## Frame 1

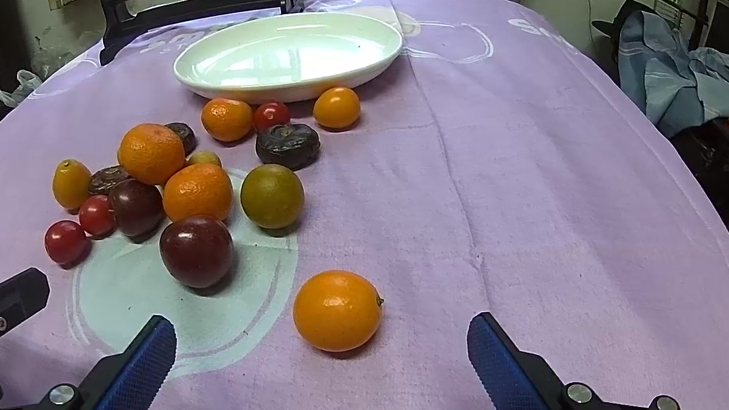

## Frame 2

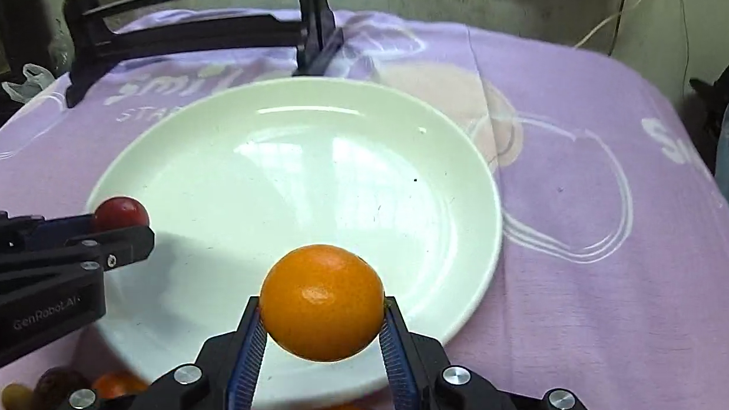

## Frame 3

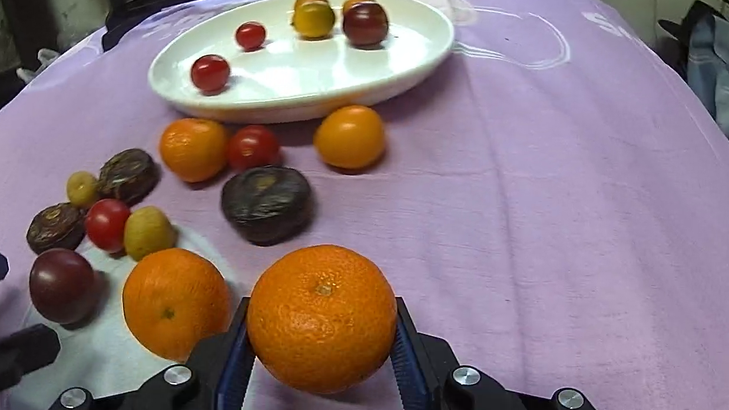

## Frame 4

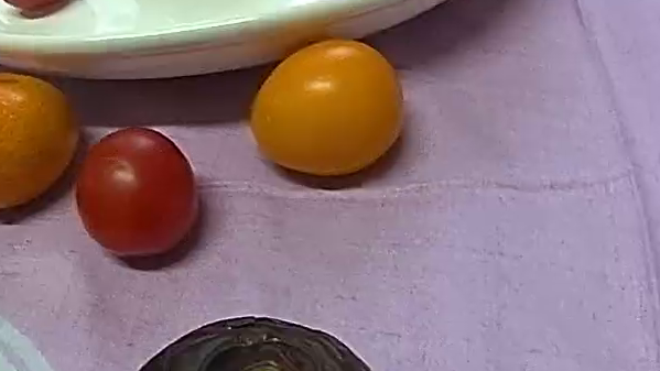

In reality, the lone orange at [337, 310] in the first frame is 0.04 m wide.
